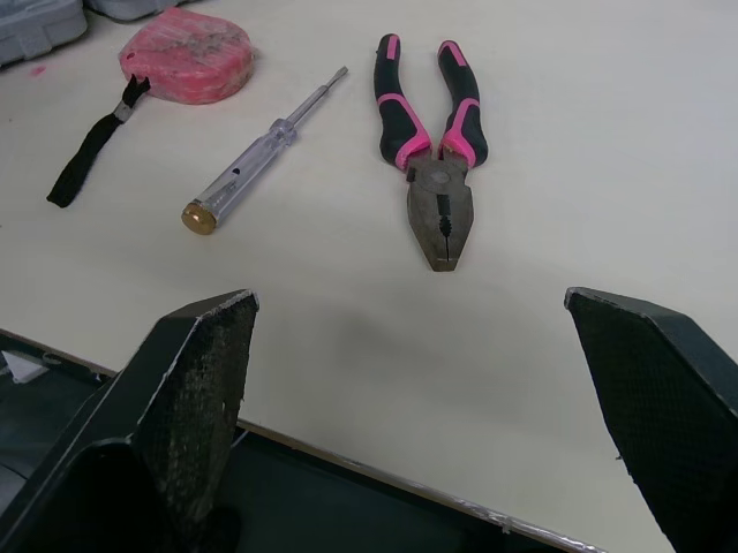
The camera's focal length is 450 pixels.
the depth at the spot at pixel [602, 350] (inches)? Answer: roughly 3.4 inches
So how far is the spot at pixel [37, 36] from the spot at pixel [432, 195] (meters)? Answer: roughly 0.219 meters
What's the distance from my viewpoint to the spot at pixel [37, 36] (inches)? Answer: roughly 9.1 inches
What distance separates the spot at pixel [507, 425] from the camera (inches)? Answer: roughly 5.6 inches
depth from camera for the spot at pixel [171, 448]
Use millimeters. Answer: roughly 60 millimeters
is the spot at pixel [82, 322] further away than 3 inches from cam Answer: yep
